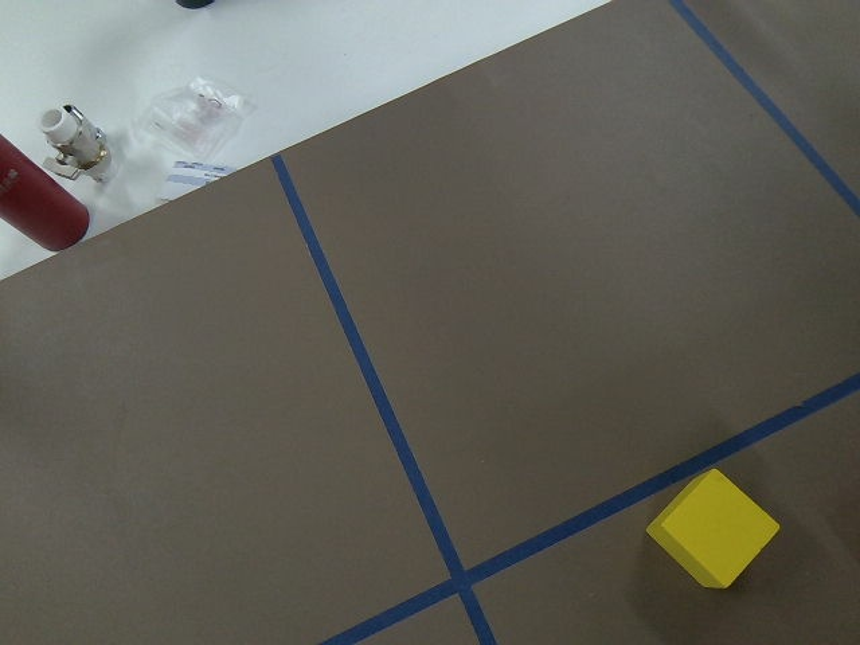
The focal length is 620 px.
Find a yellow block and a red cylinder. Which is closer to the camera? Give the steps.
Yellow block: at (712, 527), depth ≈ 37.4 cm
Red cylinder: at (36, 207), depth ≈ 62.7 cm
Compare the depths: 37.4 < 62.7
Closer to the camera: yellow block
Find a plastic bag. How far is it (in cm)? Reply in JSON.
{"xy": [195, 117], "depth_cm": 72.3}
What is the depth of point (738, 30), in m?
0.560
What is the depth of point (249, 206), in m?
0.559
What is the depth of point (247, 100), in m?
0.724
